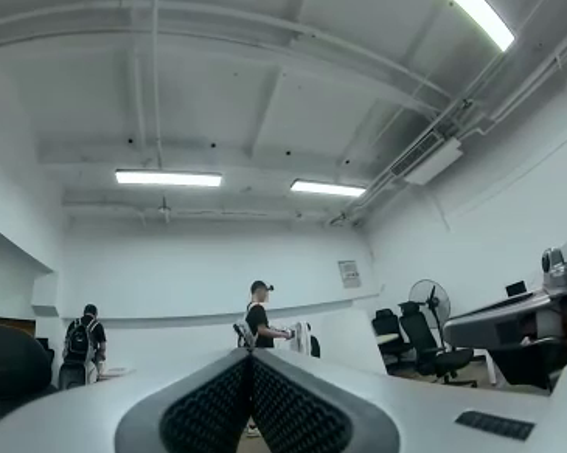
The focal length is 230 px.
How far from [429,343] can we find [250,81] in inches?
140.60

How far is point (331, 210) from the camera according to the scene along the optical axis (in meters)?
4.755

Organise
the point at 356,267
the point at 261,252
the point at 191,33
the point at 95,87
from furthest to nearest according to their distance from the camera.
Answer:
the point at 356,267
the point at 261,252
the point at 95,87
the point at 191,33

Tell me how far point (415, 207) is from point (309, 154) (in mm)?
2266

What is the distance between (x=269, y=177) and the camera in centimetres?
343.2

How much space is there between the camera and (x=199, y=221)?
398.5 cm

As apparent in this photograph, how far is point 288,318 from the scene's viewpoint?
12.890 ft

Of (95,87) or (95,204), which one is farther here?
(95,204)

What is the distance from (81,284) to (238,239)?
274.2 centimetres

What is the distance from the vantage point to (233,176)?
329.4cm

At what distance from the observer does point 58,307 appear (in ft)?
7.943

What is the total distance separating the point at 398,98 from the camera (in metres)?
2.676

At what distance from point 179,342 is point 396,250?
4277 mm

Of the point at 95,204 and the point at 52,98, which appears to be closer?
the point at 52,98

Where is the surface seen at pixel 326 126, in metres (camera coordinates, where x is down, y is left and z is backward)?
(-1.413, -0.630, -3.183)

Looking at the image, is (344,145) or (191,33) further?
(344,145)

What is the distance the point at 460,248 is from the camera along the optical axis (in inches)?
131.68

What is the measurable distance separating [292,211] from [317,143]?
4.465 ft

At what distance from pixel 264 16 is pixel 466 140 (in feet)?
11.526

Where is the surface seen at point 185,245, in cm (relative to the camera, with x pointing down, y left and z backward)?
(32.7, 164.4, -372.0)

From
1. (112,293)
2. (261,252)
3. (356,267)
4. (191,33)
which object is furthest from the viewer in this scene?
(356,267)

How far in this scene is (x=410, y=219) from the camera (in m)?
4.263

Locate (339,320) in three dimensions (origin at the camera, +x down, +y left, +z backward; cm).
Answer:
(21.6, -13.2, -51.8)
